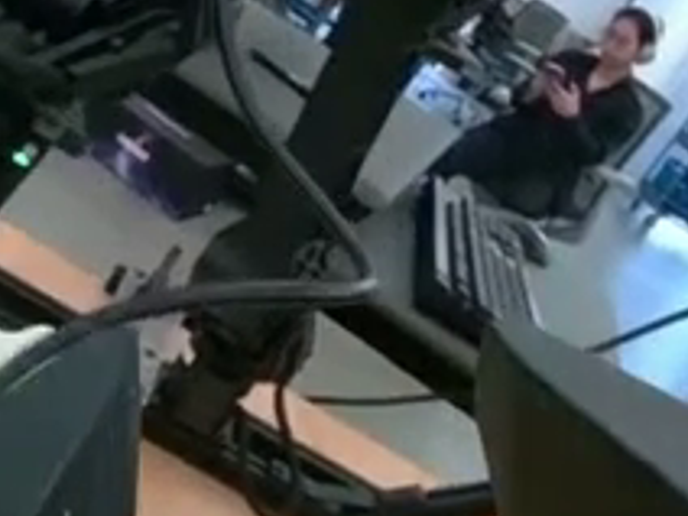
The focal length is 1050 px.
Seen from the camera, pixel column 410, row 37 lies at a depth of 56 centimeters.
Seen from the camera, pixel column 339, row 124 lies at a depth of 61 centimeters.
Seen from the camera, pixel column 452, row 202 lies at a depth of 134 centimeters.
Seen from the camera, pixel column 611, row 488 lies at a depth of 8 centimeters.
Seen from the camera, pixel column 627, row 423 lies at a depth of 8 centimeters.
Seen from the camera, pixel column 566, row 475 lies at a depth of 9 centimeters.
